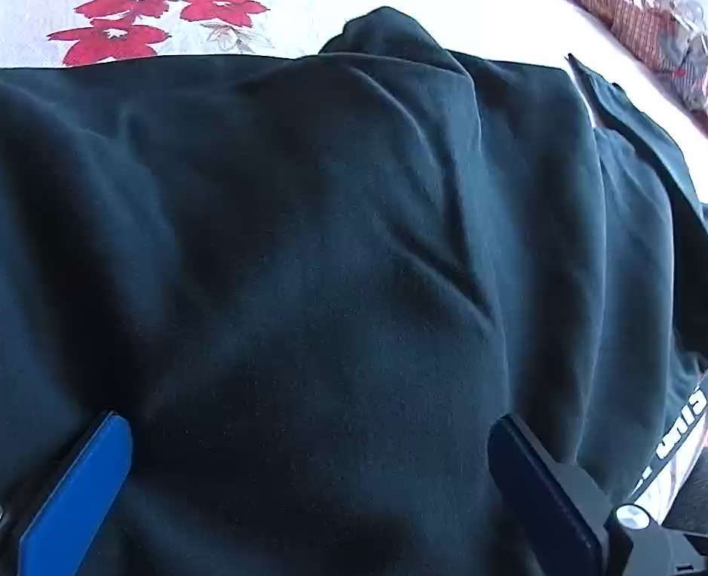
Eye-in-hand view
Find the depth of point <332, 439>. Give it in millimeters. 113 mm.
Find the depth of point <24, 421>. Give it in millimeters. 88 mm.
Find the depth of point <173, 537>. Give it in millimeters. 99 mm.
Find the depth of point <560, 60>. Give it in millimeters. 449 mm.
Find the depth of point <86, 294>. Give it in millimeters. 106 mm.
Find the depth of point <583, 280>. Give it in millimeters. 174 mm.
